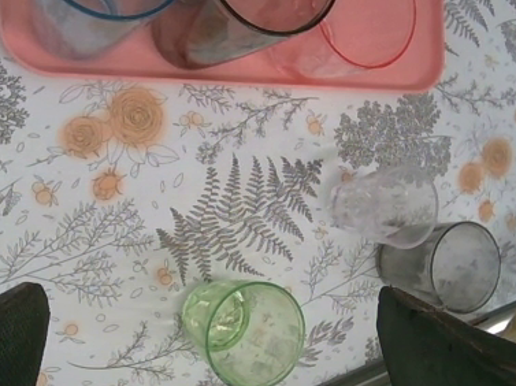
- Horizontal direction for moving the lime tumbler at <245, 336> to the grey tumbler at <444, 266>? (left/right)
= right
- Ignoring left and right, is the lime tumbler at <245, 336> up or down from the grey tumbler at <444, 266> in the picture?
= down
